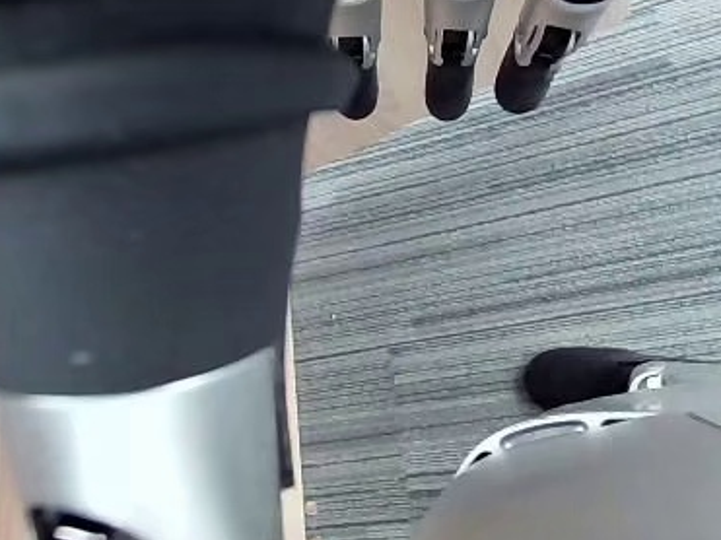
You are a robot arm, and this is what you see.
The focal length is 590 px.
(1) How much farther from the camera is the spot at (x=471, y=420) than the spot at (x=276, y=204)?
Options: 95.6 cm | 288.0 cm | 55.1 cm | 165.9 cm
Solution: 55.1 cm
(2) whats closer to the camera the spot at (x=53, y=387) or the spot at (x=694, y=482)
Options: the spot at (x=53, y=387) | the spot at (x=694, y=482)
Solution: the spot at (x=53, y=387)
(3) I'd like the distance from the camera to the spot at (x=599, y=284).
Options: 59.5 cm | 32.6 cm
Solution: 59.5 cm
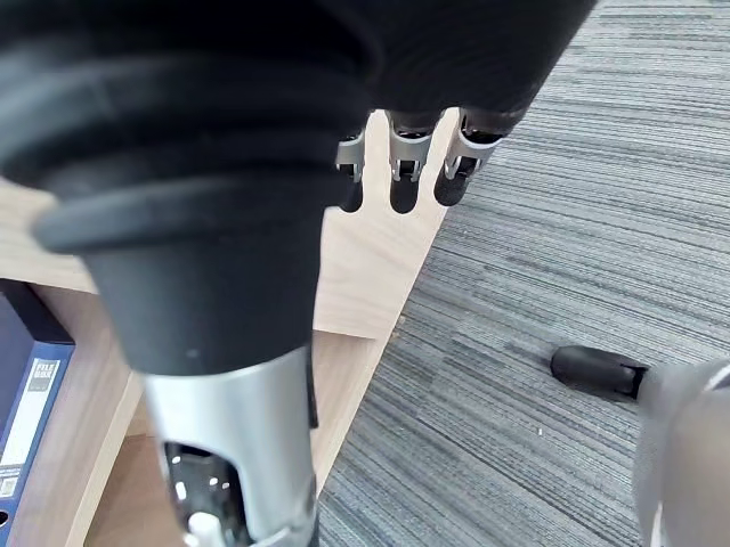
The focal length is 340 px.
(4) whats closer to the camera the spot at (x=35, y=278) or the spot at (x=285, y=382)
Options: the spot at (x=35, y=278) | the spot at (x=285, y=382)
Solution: the spot at (x=285, y=382)
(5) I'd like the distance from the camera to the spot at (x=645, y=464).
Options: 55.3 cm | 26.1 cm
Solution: 26.1 cm
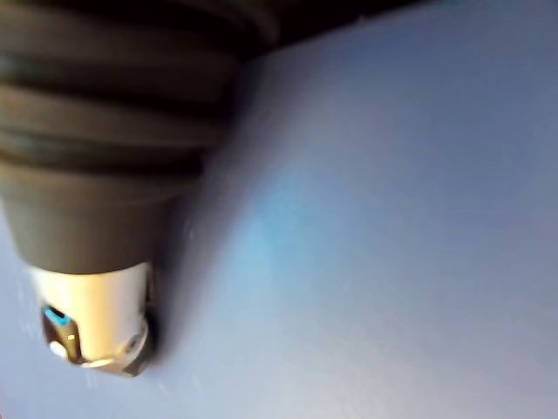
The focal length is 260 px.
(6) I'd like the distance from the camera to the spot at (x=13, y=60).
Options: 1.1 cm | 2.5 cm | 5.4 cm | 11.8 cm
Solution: 11.8 cm
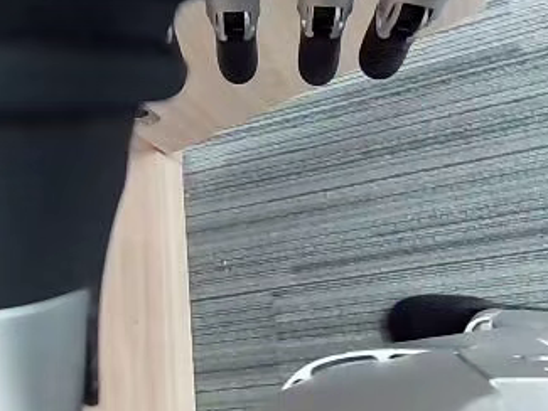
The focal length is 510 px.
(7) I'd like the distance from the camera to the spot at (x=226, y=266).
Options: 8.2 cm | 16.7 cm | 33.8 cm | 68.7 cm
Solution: 68.7 cm
